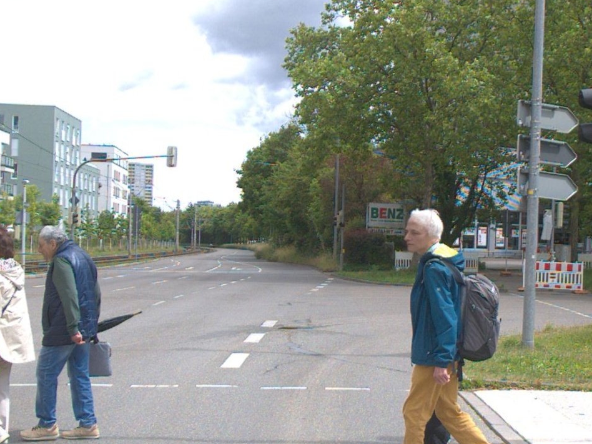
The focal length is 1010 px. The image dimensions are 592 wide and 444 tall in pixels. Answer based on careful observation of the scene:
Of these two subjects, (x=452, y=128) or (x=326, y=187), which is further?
(x=326, y=187)

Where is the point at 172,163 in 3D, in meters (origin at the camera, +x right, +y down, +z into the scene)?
(-6.44, -2.93, 53.33)

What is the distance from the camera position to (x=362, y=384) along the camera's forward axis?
36.6ft

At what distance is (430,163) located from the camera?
44.8 meters

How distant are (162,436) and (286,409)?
182cm

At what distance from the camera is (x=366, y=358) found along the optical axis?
13663 millimetres

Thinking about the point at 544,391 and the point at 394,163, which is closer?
the point at 544,391

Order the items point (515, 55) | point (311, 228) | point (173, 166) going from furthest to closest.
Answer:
point (311, 228), point (173, 166), point (515, 55)

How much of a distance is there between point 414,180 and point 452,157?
401cm

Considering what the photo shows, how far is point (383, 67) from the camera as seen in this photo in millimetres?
44986

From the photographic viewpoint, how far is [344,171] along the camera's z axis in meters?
58.8

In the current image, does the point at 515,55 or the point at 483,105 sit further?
the point at 515,55

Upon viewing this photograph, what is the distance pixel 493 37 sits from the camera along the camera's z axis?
4737 centimetres

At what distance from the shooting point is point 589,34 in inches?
1474

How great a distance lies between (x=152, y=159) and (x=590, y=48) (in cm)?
2480

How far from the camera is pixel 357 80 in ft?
138

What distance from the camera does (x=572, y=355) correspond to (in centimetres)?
1310

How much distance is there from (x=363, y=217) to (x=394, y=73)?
14016mm

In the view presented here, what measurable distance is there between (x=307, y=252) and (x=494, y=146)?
3183cm

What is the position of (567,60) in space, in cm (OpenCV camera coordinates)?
(1089, -619, 4014)

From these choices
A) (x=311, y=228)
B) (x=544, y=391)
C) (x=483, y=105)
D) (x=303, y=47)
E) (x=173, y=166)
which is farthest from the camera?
(x=311, y=228)

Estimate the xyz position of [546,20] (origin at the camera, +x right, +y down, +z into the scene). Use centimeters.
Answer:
(348, -267, 1396)

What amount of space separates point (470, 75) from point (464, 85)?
420mm
